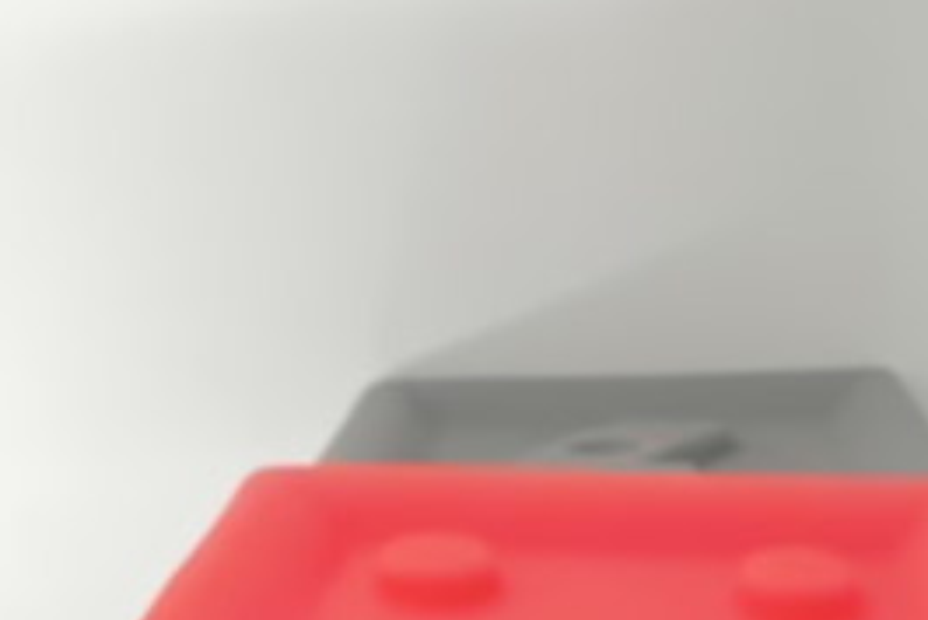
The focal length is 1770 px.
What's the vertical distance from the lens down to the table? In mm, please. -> The camera is 180 mm above the table.
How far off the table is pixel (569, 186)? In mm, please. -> Measured up from the table, pixel (569, 186) is at 0 mm.
